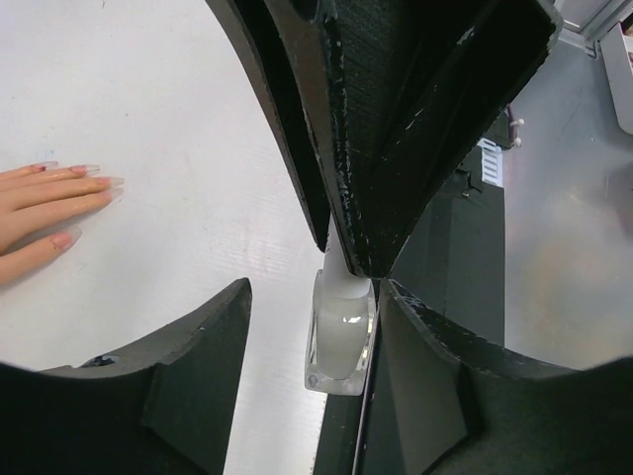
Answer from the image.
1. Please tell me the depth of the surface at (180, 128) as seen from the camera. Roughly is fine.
40 centimetres
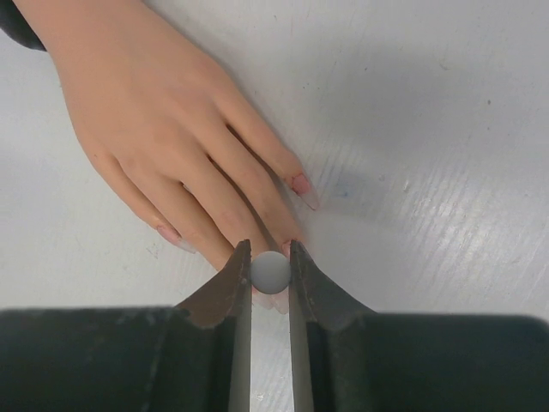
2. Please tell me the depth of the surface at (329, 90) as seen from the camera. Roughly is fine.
16 centimetres
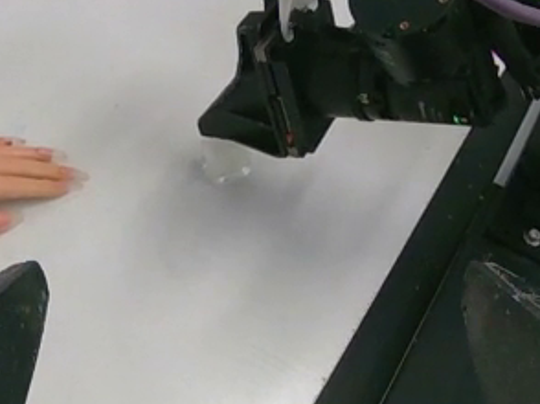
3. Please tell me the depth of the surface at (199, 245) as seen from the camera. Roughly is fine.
53 centimetres
